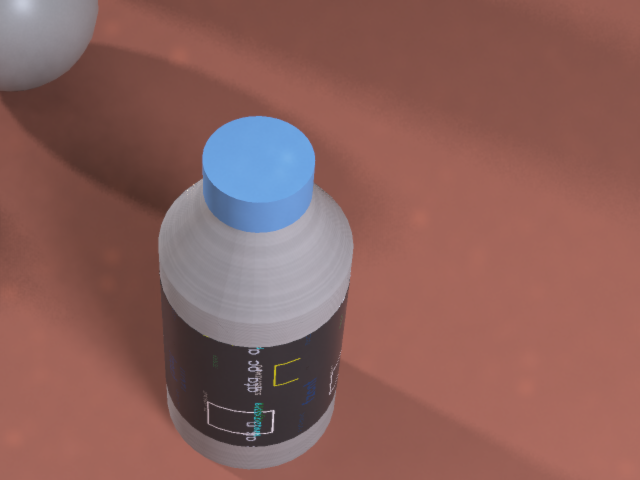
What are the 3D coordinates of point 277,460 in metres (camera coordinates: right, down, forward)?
(-0.014, 0.071, 0.465)

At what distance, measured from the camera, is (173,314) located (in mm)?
417

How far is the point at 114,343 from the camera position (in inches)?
19.38

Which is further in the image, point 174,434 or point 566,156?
point 566,156

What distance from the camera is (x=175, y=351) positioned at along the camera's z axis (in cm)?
43.2

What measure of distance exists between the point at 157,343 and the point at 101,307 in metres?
0.03

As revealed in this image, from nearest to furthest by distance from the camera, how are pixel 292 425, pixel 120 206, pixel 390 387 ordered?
pixel 292 425, pixel 390 387, pixel 120 206

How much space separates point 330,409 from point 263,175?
116 mm

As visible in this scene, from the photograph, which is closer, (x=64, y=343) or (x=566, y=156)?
(x=64, y=343)

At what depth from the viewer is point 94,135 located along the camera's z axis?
1.794 ft

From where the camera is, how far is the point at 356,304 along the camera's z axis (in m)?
0.51

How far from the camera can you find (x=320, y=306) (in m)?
0.40

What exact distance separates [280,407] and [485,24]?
224mm

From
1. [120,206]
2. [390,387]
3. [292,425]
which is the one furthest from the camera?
[120,206]

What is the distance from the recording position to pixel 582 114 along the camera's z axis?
0.57m

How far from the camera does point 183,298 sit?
15.88 inches

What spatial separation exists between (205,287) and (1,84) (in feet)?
0.56

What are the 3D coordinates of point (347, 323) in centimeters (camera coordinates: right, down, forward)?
(1.0, 2.9, 50.2)

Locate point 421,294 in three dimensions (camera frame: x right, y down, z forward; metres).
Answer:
(0.036, 0.019, 0.511)

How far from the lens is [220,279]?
395 mm

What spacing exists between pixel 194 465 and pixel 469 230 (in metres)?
0.14

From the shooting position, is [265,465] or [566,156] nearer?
[265,465]
